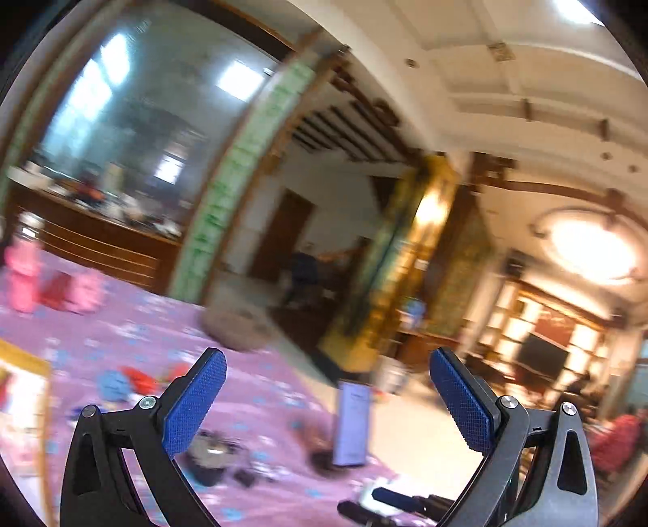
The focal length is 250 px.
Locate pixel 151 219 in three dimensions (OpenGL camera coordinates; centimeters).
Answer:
(-95.1, 30.7, -108.7)

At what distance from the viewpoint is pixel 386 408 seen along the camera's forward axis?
7.335 ft

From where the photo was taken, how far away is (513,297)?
389.7 centimetres

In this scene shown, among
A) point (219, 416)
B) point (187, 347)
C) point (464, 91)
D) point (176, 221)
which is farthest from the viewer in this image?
point (464, 91)

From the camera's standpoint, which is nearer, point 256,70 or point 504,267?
point 256,70

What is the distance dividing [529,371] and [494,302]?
5.128 feet

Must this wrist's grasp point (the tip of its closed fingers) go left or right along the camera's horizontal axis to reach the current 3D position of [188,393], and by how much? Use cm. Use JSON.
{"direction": "left", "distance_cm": 4.9}

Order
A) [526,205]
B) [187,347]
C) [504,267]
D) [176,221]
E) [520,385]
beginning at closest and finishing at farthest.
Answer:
1. [187,347]
2. [176,221]
3. [526,205]
4. [520,385]
5. [504,267]

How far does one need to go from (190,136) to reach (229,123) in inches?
10.27

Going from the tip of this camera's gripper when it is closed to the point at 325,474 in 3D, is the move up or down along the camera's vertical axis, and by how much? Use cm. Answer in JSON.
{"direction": "down", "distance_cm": 28.5}

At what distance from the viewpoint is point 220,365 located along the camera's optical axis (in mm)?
101

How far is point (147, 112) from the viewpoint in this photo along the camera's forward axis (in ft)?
2.948

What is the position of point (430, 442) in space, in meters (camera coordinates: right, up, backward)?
(0.943, -1.517, -1.795)

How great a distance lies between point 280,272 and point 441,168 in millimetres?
3782

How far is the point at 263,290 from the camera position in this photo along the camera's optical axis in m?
4.419

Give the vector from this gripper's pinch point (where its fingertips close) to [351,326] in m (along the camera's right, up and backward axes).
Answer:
(0.235, -0.449, -2.301)

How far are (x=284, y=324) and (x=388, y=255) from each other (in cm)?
169.2

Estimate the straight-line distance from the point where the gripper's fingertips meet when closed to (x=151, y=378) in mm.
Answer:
393

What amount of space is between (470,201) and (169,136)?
3671 millimetres

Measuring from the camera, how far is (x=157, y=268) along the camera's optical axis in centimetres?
114.1

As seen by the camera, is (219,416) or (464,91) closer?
(219,416)

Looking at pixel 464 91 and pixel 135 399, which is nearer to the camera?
pixel 135 399

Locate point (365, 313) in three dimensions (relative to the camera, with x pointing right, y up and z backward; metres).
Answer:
(0.363, -0.350, -2.366)

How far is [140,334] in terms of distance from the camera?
424 millimetres

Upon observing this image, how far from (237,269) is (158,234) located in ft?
12.104

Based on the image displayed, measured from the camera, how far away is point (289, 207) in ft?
16.176

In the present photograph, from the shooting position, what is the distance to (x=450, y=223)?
311.1 centimetres
